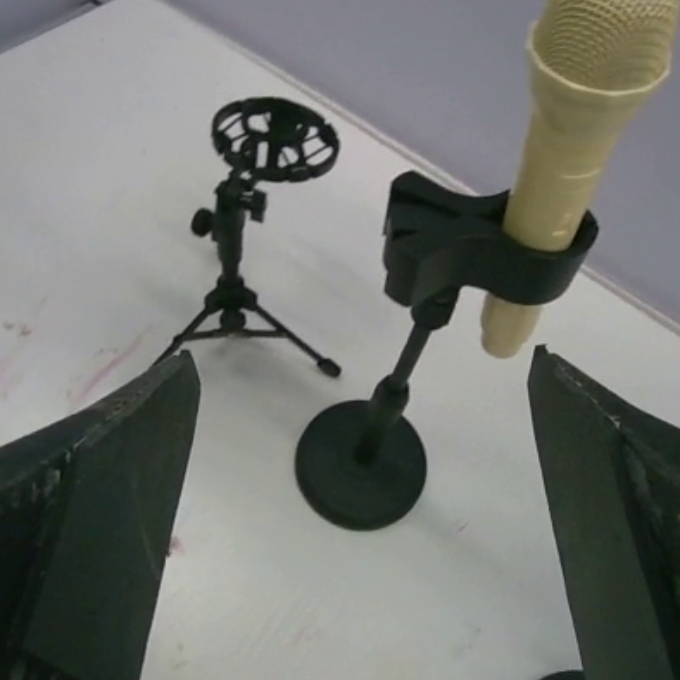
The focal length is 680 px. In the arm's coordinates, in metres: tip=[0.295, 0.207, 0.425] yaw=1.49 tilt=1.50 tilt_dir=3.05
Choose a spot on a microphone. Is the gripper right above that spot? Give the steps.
Microphone: pixel (603, 33)
Where the gripper would land: (271, 647)
Offset right in the image ~ 0.068 m
Offset up in the image ~ 0.111 m
Image right, in the arm's axes = (cos(yaw), sin(yaw)) = (cos(1.49), sin(1.49)) = (0.081, 0.997)
Image up, in the arm's axes = (-sin(yaw), cos(yaw)) = (-0.997, 0.081)
Move = offset right * image right + offset up * image up = 0.068 * (0.081, 0.997) + 0.111 * (-0.997, 0.081) = (-0.105, 0.077) m
New position = tip + move = (0.295, 0.207) + (-0.105, 0.077) = (0.190, 0.284) m
Length of the move = sqrt((-0.105)**2 + 0.077**2) = 0.130 m
Lined up (within 0.02 m)? 0.130 >= 0.02, so no
